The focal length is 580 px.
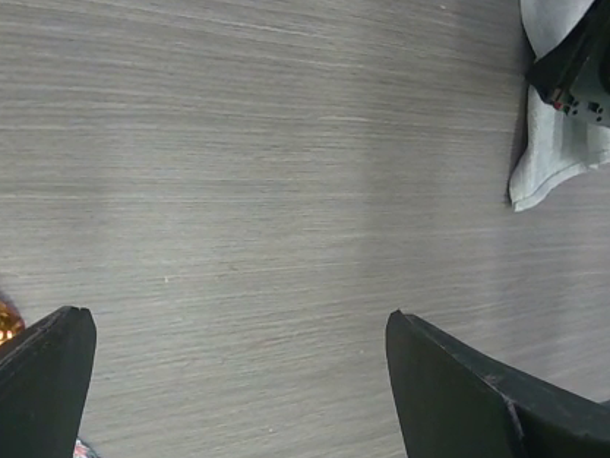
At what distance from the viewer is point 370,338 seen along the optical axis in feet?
1.483

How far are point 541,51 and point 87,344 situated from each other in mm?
472

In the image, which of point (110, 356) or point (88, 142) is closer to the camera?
point (88, 142)

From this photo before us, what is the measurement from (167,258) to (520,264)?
346 mm

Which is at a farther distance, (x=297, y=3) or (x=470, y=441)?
(x=297, y=3)

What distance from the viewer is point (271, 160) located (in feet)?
1.237

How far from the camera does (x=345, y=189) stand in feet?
1.366

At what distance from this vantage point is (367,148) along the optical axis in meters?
0.422

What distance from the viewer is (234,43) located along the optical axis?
35.1 cm

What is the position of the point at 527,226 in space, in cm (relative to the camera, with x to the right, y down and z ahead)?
(20.1, -0.2, 54.4)

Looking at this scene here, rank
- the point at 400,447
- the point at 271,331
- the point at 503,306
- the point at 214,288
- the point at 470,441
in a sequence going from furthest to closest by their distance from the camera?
the point at 503,306
the point at 400,447
the point at 271,331
the point at 214,288
the point at 470,441

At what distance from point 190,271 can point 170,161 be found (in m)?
0.069

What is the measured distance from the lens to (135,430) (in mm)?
347

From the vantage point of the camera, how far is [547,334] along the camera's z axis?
591mm

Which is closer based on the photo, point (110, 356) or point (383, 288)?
point (110, 356)

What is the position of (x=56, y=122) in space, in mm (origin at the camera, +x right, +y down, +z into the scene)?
(-133, -57, 297)

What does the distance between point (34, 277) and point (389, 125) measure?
0.875 ft

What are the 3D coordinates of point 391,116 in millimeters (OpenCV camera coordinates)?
(62, -82, 431)

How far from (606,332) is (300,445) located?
1.337ft

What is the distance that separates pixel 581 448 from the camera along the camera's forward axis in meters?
0.067

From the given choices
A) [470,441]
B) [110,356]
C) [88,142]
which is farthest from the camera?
[110,356]

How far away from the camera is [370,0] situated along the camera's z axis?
0.405 meters

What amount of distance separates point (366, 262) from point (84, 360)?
0.318 metres
